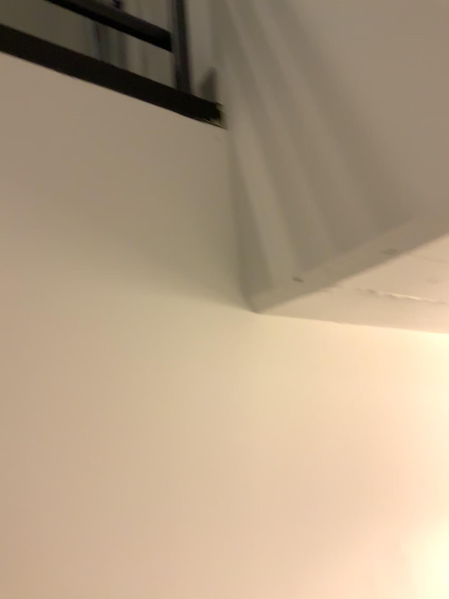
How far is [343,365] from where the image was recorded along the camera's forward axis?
0.91 metres

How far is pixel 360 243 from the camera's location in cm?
62

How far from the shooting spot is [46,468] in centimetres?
56

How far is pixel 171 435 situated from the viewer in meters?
0.66

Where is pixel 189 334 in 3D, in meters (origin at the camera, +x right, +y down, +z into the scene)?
(-0.05, 0.06, 0.73)

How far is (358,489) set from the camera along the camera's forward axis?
2.70ft

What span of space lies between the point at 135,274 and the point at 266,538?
0.41 metres

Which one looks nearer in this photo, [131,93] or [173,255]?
[173,255]

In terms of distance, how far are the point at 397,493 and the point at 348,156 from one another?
601mm

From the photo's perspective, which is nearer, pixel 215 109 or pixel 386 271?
pixel 386 271

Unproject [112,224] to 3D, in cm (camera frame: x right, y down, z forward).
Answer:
(-16, -10, 71)

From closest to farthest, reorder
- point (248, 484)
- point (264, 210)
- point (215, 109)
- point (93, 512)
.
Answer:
1. point (93, 512)
2. point (248, 484)
3. point (264, 210)
4. point (215, 109)

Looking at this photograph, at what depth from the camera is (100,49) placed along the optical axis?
1097 millimetres

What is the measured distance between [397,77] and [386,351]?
55cm

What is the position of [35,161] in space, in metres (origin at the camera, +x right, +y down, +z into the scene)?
(-0.25, -0.18, 0.67)

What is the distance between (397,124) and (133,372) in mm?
447

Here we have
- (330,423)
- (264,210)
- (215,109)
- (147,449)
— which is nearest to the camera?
(147,449)

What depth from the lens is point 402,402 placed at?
3.12ft

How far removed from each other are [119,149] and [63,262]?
0.21 metres

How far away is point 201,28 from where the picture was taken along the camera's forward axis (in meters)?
1.00

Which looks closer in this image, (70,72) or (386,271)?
(386,271)

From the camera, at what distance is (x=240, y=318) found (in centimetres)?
79

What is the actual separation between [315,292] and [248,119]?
0.31 m
